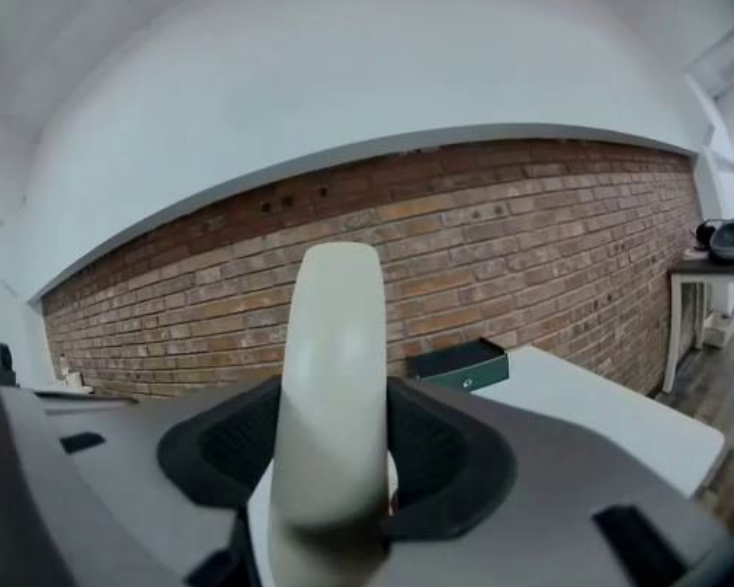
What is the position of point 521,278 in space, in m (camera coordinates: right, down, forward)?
(0.497, -0.040, 0.649)

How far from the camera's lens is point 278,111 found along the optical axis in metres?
0.459

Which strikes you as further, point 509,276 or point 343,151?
point 509,276

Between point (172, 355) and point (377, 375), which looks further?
point (172, 355)

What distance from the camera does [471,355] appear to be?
0.575 metres

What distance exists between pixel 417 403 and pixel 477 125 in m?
0.707

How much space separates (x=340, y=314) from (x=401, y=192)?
62.4 centimetres

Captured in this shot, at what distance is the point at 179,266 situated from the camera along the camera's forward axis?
0.628m

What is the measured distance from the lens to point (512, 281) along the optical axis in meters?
0.649

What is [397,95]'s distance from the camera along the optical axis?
46.8 centimetres

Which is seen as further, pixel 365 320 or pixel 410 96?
pixel 410 96

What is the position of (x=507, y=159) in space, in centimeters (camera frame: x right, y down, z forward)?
(50.1, -44.2, 62.2)

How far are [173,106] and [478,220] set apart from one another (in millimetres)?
1115

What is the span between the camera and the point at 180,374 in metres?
0.656

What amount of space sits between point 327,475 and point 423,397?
0.051m

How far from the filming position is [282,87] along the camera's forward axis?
0.451 meters

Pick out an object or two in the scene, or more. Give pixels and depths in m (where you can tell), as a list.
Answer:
- white table (592, 417)
- handset (330, 409): 0.083 m

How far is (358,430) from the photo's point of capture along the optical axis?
8.2cm
